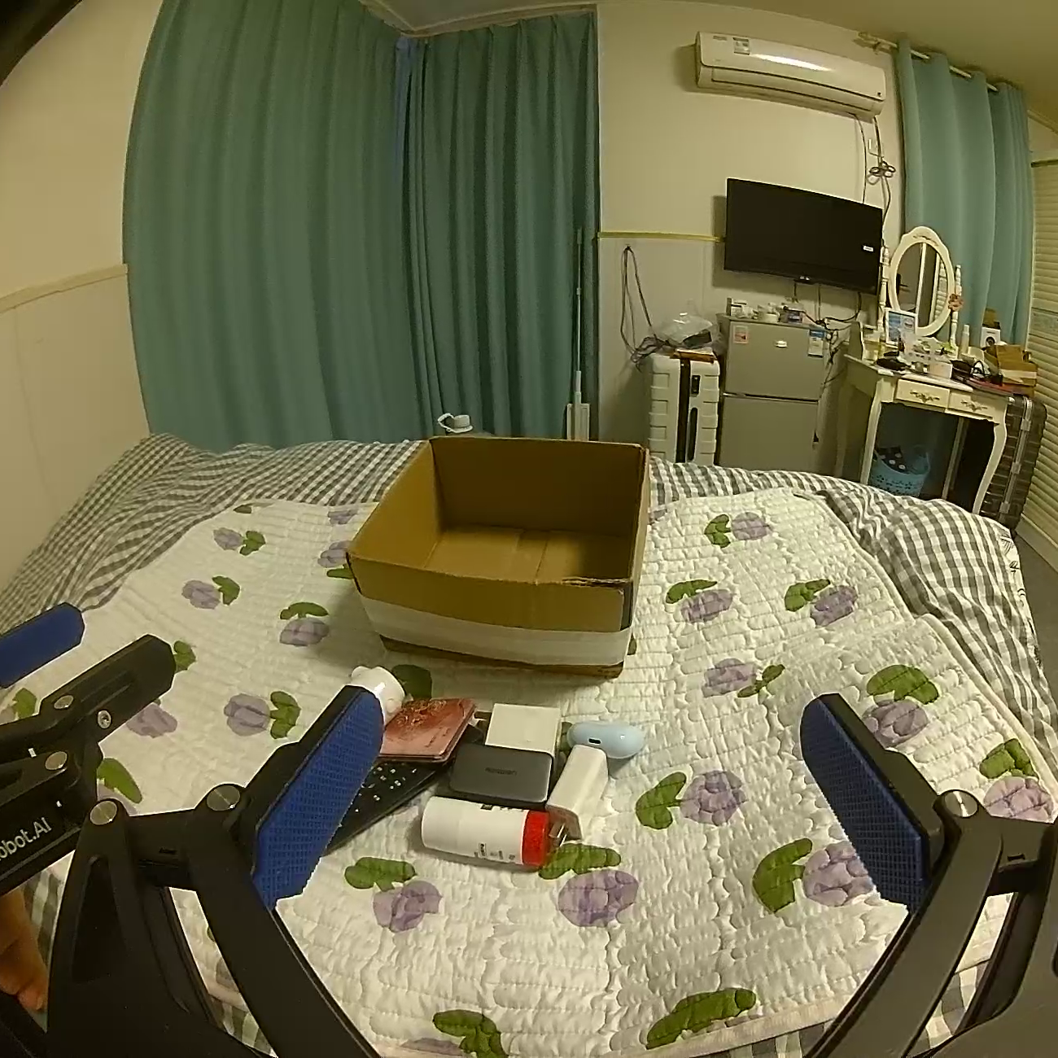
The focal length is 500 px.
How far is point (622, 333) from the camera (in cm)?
214.2
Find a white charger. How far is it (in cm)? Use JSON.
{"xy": [524, 725], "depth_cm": 34.2}
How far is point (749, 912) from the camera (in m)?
0.197
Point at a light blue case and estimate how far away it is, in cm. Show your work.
Pixel: (608, 739)
Edges: (569, 729), (643, 747)
Size in pixels = √((643 − 569)² + (747 − 729)²) = 76 px
Real size ≈ 5.2 cm
Depth = focal length × real size / size in pixels = 500 × 5.2 / 76 = 34.2 cm
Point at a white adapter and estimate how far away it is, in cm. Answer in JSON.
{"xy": [577, 778], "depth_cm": 29.3}
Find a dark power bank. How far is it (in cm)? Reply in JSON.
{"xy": [504, 774], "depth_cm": 29.4}
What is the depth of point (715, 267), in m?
1.921
